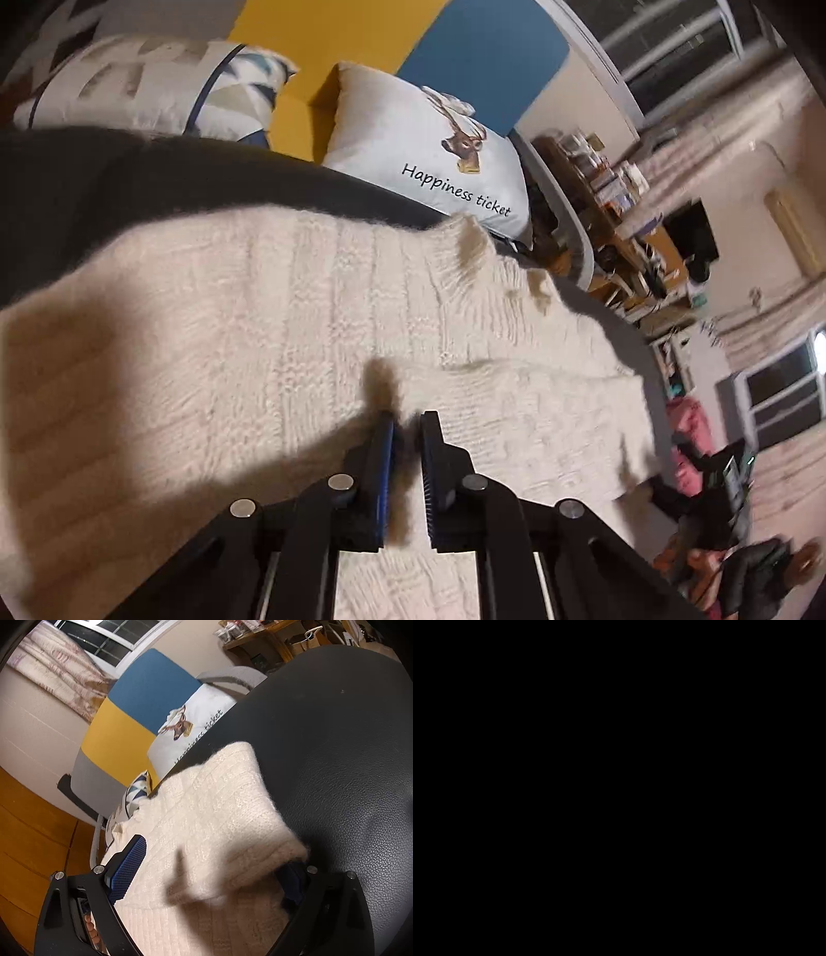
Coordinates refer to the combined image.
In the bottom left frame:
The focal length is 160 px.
From the lens, the surface at x=301, y=724 is about 0.150 meters away.
Comparing the surface at x=81, y=842 with the surface at x=143, y=701, the nearer to the camera is the surface at x=143, y=701.
Between the surface at x=86, y=729 and the surface at x=129, y=722, the lens is nearest to the surface at x=129, y=722.
From the viewpoint, the surface at x=84, y=833 is farther than the surface at x=107, y=880 by approximately 1.221 meters.
The direct distance between the surface at x=129, y=722 and the surface at x=81, y=842 works out to 1.288 meters.
